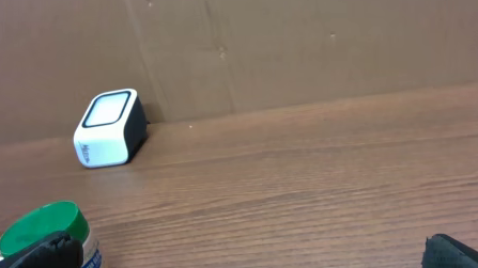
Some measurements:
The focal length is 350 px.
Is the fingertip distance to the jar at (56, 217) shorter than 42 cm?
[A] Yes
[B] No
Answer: [A] Yes
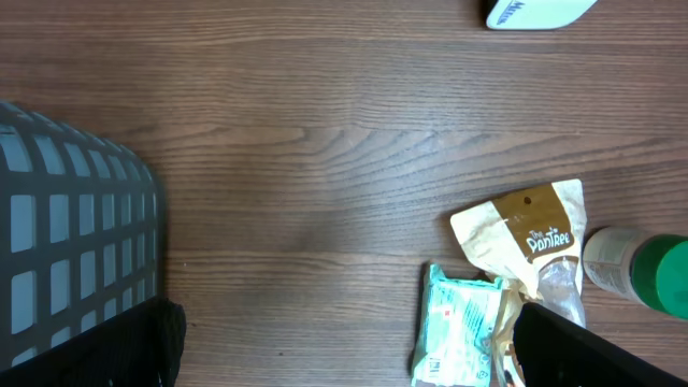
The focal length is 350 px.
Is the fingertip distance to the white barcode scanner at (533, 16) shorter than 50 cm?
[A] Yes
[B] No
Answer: [A] Yes
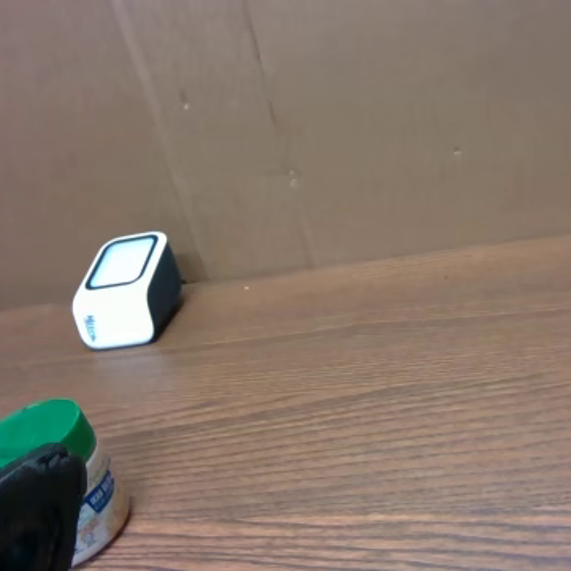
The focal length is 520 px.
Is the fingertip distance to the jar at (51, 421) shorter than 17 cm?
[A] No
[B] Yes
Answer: [A] No
